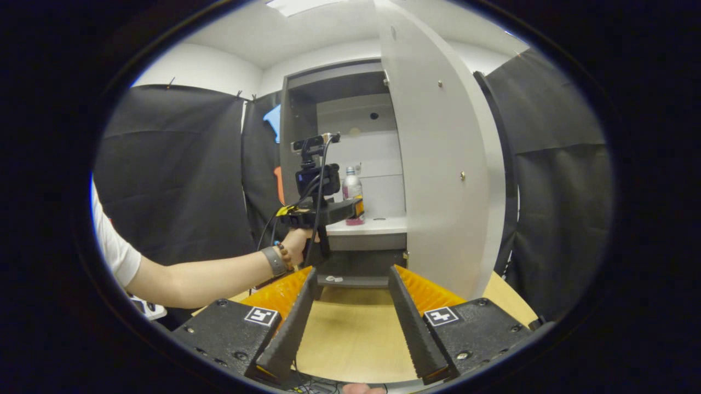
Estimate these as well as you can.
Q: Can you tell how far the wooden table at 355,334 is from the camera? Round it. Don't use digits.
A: forty-one centimetres
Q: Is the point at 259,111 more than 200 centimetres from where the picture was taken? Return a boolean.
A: false
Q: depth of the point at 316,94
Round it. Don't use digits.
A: sixty centimetres
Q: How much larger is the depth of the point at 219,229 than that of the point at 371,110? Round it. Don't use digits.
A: nineteen centimetres
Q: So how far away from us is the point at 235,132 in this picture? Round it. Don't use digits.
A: ninety-nine centimetres
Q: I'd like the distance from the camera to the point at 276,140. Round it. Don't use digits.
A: one hundred five centimetres
